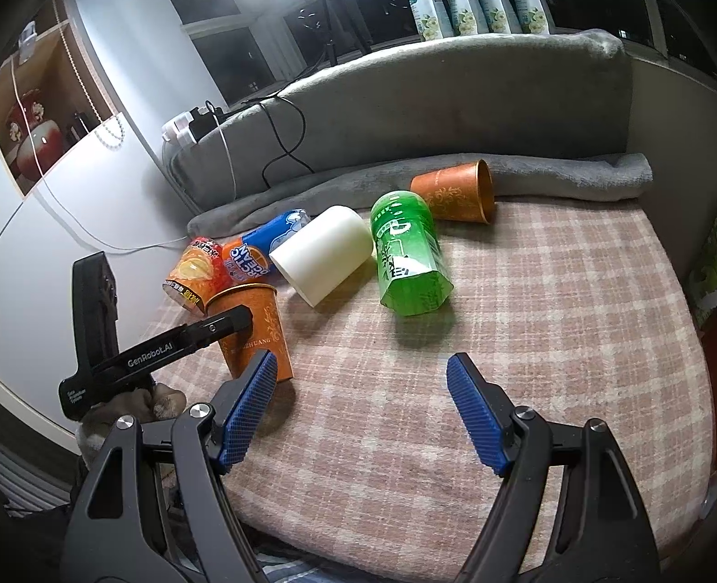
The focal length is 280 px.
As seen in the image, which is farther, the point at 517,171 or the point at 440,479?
the point at 517,171

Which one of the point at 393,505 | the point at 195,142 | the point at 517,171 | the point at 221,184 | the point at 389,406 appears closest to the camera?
the point at 393,505

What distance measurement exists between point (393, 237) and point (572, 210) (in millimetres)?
222

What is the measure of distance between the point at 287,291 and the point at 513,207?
0.292m

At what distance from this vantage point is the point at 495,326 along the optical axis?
212 millimetres

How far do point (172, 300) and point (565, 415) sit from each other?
58.8cm

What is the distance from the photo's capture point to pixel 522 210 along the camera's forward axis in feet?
0.904

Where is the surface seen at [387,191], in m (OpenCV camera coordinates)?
(0.038, -0.132, 0.355)

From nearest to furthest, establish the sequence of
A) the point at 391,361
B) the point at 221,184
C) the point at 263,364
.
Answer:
1. the point at 263,364
2. the point at 391,361
3. the point at 221,184

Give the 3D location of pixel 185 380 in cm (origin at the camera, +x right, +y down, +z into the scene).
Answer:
(-22.6, 11.8, 30.3)

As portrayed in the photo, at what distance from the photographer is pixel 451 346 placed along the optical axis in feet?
0.714

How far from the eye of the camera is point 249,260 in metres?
0.334

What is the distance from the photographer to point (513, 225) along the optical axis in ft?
0.883

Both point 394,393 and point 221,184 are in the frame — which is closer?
point 394,393

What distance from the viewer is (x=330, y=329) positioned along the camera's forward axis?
0.277 meters

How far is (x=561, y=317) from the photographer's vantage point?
7.43 inches

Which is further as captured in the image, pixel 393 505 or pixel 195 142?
pixel 195 142

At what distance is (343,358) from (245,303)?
0.099 metres

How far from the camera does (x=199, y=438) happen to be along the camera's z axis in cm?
5.4

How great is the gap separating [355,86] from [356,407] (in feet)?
1.172

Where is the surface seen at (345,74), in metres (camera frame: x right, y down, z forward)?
(-0.016, -0.272, 0.275)

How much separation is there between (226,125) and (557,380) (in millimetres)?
550

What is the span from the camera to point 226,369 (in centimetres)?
29.0
